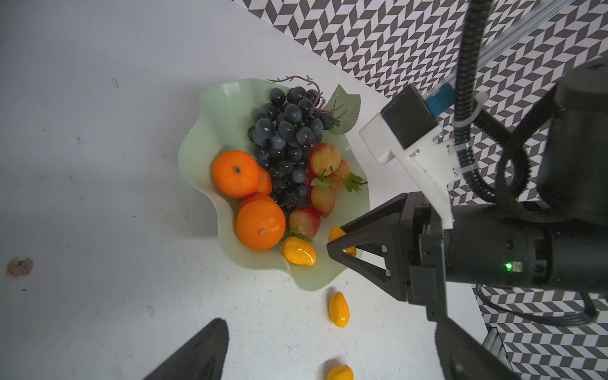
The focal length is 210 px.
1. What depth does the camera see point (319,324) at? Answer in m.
0.259 m
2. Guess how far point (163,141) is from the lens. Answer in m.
0.207 m
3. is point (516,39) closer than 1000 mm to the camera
yes
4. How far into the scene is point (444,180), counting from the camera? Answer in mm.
155 mm
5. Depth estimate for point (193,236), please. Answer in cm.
20.0 cm
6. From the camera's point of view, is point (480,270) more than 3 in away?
yes
